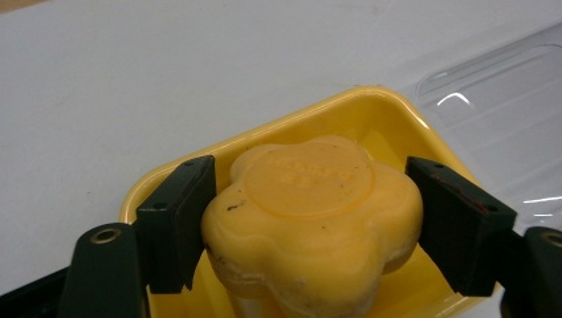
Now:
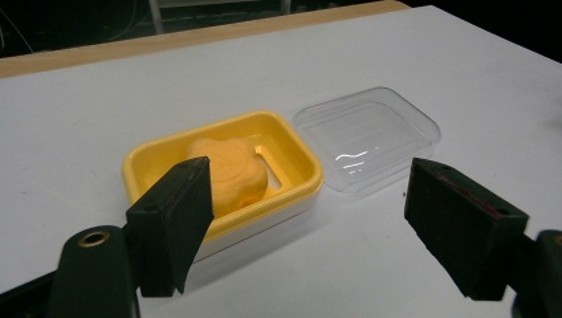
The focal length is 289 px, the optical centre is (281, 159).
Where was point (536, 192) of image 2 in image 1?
out of view
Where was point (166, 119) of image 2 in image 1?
[196, 91]
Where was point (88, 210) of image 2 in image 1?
hidden
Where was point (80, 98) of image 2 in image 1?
[67, 56]
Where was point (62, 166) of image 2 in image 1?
[46, 182]
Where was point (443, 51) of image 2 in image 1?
out of view
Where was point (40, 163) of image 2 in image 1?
[14, 177]
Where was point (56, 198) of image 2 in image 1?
[38, 244]
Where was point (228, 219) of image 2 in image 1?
out of view
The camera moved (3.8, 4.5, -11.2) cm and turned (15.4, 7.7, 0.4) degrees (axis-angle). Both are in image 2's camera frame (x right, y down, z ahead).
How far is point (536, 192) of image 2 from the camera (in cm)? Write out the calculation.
Match in image 1: out of view, so can't triangulate
Depth by eye ≈ 25.8 cm
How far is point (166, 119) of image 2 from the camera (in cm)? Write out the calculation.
Match in image 1: (196, 91)
Lens distortion: small
With the camera's turn undone = (196, 91) rotated by (-15.4, -7.7, -0.4) degrees = (154, 169)
Disparity in y = 169 - 119 = 50 px
Pixels from centre = 169 - 159 = 10 px
Depth = (focal length × move down - pixels from centre × move ahead) / disparity = (289 × 4.5 - 10 × (-11.2)) / 50 = (1300.5 - (-112)) / 50 = 1412.5 / 50 = 28.2 cm
